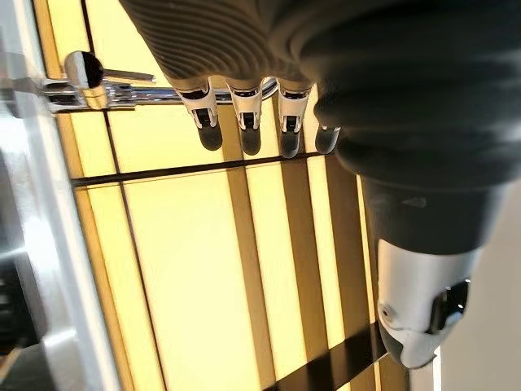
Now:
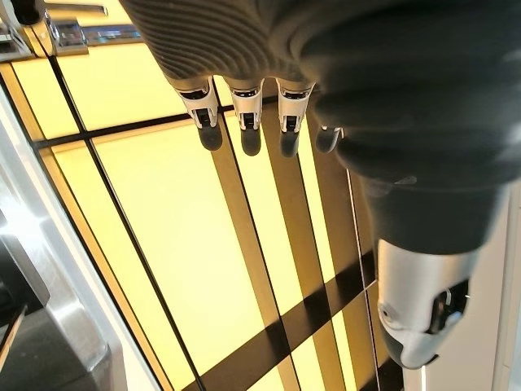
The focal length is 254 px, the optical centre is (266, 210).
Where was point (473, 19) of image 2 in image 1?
on the gripper
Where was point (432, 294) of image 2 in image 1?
on the gripper
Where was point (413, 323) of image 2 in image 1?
on the gripper
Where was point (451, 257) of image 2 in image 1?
on the gripper
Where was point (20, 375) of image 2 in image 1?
out of view
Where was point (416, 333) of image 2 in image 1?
on the gripper
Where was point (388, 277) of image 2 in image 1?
on the gripper
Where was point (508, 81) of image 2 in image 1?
on the gripper
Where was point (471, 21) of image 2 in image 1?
on the gripper
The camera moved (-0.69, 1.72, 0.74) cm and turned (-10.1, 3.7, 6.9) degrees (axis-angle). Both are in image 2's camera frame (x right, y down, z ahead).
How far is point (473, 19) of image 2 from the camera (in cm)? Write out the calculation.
Same point in image 1: it moves with the camera, so can't triangulate
Estimated depth ≈ 3.2 cm
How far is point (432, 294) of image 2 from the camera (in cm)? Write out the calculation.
Same point in image 1: it moves with the camera, so can't triangulate
Estimated depth ≈ 5.5 cm
